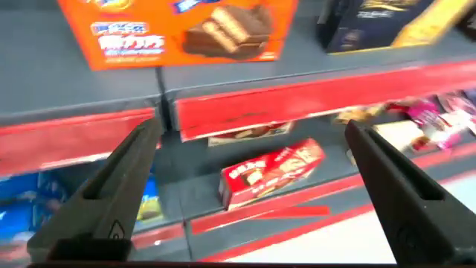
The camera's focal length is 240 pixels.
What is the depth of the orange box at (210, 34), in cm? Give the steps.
True size ≈ 17.0 cm
Edge pixels: (75, 34), (285, 34)
Size in the image = 285 - 75 = 210 px
Distance from the camera = focal length * true size / size in the image = 240 * 17.0 / 210 = 19.4 cm
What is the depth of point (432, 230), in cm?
6.7
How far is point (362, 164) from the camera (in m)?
0.107
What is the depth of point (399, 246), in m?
0.082
